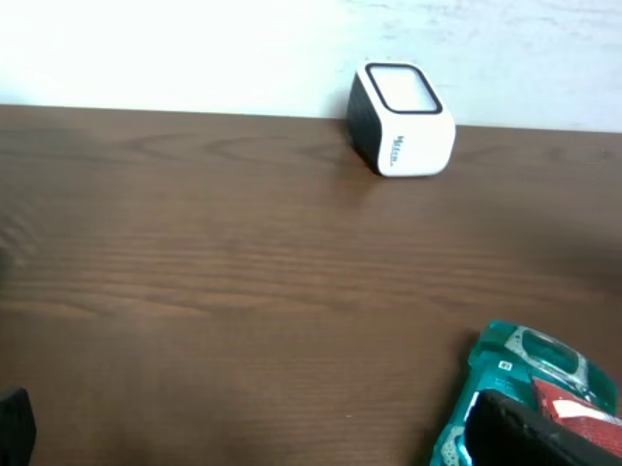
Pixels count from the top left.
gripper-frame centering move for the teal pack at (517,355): right: 15 cm, down: 9 cm
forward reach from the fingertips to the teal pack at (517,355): 14 cm
